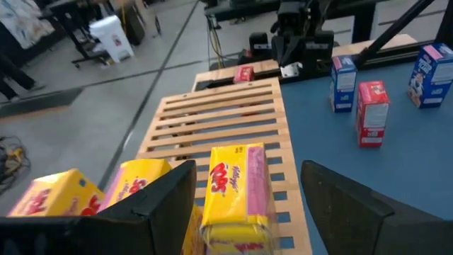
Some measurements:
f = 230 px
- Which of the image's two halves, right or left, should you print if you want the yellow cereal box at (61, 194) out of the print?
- Right
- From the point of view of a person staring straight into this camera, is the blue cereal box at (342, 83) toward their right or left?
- Left
